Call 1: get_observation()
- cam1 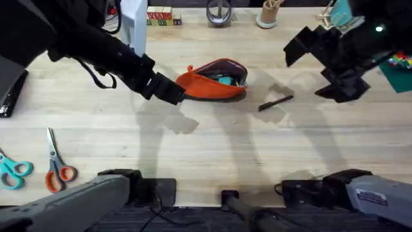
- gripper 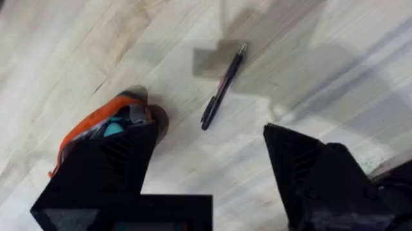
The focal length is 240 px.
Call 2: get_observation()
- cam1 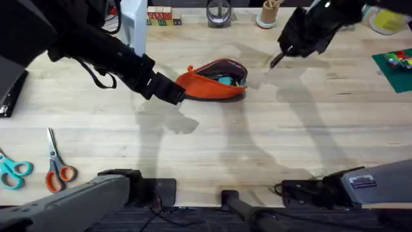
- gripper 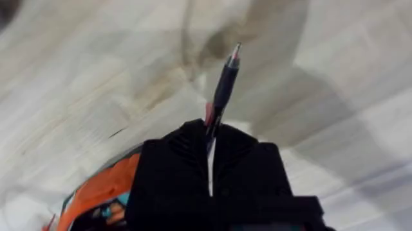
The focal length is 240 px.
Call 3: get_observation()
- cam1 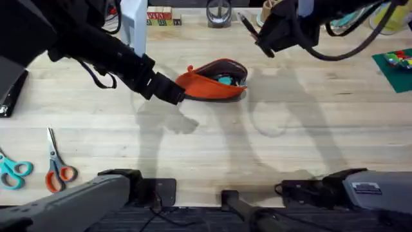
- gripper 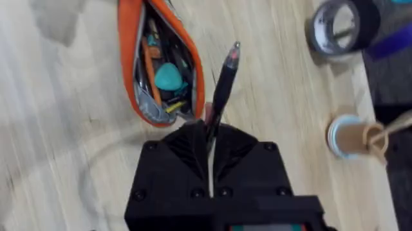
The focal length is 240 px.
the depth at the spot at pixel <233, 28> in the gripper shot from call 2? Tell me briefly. It's about 0.266 m away.
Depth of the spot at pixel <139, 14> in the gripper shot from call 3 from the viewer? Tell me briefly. About 0.298 m.
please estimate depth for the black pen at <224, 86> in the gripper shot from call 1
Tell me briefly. 0.333 m from the camera.
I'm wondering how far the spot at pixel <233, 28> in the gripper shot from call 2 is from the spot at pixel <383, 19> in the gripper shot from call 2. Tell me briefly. approx 0.151 m
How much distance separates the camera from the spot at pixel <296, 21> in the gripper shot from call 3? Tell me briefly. Looks like 0.447 m.
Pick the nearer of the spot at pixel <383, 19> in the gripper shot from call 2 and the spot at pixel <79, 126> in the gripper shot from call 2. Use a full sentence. It looks like the spot at pixel <383, 19> in the gripper shot from call 2 is nearer.
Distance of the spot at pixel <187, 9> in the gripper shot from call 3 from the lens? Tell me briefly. 0.401 m from the camera.
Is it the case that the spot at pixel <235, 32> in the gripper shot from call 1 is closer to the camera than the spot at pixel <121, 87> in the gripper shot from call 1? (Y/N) Y
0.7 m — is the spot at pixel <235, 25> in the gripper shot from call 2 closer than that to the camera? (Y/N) Y
